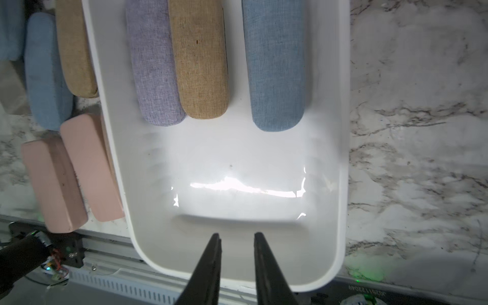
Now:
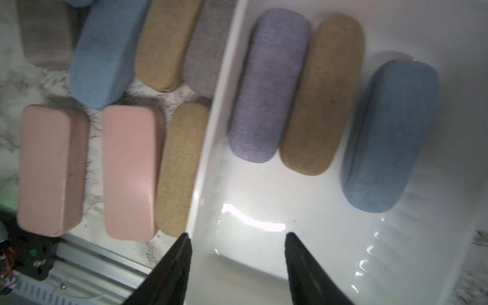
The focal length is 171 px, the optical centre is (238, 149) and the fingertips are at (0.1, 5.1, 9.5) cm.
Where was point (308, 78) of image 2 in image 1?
[171, 30]
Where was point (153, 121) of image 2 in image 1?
[92, 122]
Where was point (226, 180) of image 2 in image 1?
[164, 150]
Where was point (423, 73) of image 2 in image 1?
out of view
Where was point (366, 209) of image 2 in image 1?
[274, 129]
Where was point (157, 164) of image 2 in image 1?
[105, 154]
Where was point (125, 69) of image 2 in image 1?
[63, 91]
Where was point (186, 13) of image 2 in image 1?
[76, 26]
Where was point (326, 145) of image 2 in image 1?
[210, 83]
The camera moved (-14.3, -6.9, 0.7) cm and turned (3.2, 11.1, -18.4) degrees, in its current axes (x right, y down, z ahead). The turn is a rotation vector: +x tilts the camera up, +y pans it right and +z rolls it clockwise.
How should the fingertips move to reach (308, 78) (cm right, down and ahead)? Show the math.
Match in image 1: (171, 30)
Lens distortion: small
Without the rotation = (171, 30) rotated by (-3.2, -11.1, 18.4) degrees = (177, 15)
Parallax in x = 177 - 308 = -131 px
Pixels from centre = 177 - 238 = -61 px
Depth = (focal length × move right - pixels from centre × move ahead) / parallax = (171 × (-14.3) - (-61) × 0.7) / (-131) = (-2445.3 - (-42.7)) / (-131) = -2402.6 / (-131) = 18.3 cm
Right of the camera ≈ 7.6 cm
Down from the camera ≈ -7.1 cm
Offset = (right, down, depth) - fingertips = (7.6, -7.1, 18.3) - (0.1, 5.1, 9.5) = (7.5, -12.2, 8.8) cm
If I closed now, would that point be between the fingertips? no
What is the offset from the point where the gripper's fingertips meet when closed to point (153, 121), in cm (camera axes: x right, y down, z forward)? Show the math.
Match in image 1: (92, 122)
Lens distortion: small
Without the rotation = (92, 122) rotated by (-3.2, -11.1, 18.4) degrees = (46, 68)
Parallax in x = 46 - 153 = -107 px
Pixels from centre = 46 - 238 = -192 px
Depth = (focal length × move right - pixels from centre × move ahead) / parallax = (171 × (-14.3) - (-192) × 0.7) / (-107) = (-2445.3 - (-134.4)) / (-107) = -2310.9 / (-107) = 21.6 cm
Right of the camera ≈ -10.8 cm
Down from the camera ≈ -3.3 cm
Offset = (right, down, depth) - fingertips = (-10.8, -3.3, 21.6) - (0.1, 5.1, 9.5) = (-10.9, -8.4, 12.1) cm
If I closed now, would that point be between the fingertips? no
